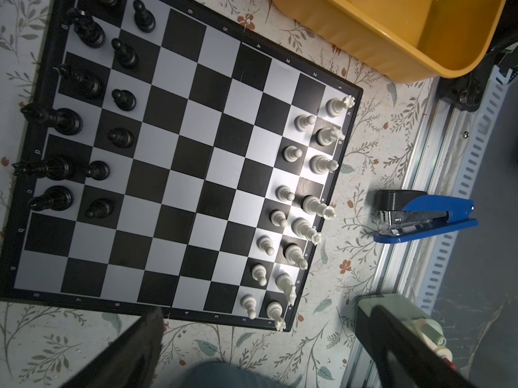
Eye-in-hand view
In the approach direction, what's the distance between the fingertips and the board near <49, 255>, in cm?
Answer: approximately 8.9 centimeters
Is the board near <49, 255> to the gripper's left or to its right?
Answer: left
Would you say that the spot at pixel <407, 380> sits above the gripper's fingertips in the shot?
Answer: no
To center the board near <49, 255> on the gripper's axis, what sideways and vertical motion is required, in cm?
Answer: 18.7 centimeters left, 4.2 centimeters down
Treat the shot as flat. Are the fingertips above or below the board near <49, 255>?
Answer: below
